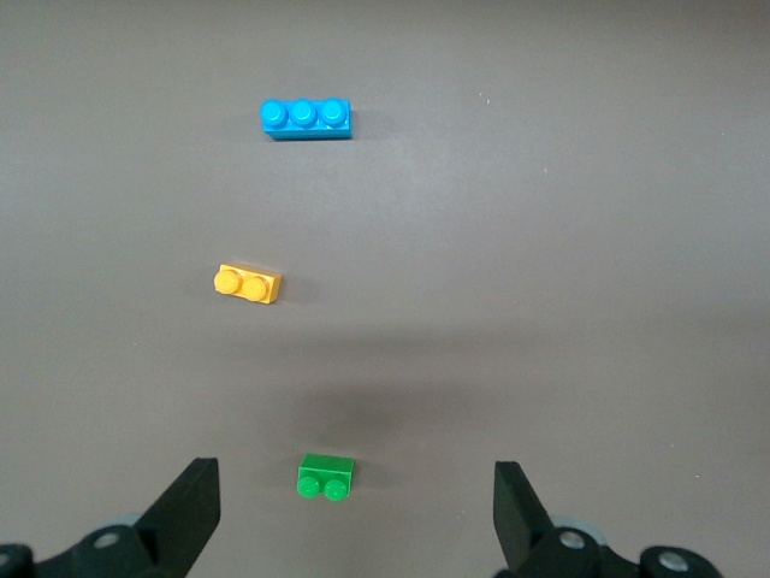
If this image were projected onto a see-through screen, is the yellow block at (244,282) on the left or right for viewers on the projector's side? Answer: left
From the camera's view, which side of the gripper, left or right, is the same side the longer blue block at (303,119) is on? Answer: left
